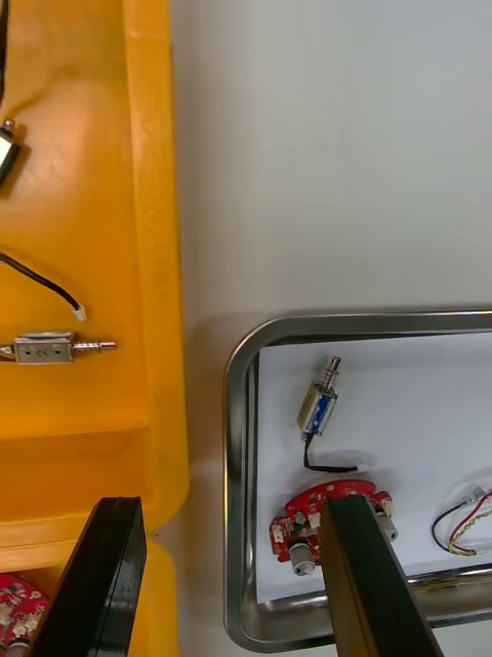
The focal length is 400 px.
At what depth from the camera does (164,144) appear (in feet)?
0.50

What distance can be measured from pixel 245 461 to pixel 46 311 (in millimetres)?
152

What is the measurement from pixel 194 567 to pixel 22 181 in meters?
0.28

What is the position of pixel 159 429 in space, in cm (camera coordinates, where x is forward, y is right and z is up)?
(18.4, -3.5, -5.1)

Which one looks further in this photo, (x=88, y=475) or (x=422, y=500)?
(x=422, y=500)

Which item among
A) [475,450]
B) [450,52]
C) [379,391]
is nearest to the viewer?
[450,52]

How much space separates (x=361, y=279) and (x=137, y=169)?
0.507ft

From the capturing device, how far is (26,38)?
188 millimetres

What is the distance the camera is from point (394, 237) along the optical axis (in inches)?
9.69

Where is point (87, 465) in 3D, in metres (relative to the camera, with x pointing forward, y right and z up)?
(0.223, -0.083, -0.082)

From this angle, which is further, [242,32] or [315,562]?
[315,562]

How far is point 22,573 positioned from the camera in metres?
0.26

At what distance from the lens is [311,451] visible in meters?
0.28

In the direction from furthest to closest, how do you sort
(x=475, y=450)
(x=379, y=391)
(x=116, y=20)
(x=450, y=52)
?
(x=475, y=450)
(x=379, y=391)
(x=450, y=52)
(x=116, y=20)

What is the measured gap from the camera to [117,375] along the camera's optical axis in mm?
242

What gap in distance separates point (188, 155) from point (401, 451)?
0.808 ft

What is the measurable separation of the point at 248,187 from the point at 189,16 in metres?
0.09

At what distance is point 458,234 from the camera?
0.829 ft

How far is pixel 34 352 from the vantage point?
21.6cm

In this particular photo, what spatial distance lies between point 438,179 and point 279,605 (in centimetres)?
32.5

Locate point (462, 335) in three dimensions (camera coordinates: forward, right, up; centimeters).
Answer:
(27.2, 15.4, -1.1)

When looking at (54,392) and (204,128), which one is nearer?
(204,128)

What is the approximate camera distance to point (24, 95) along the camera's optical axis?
19.4 cm
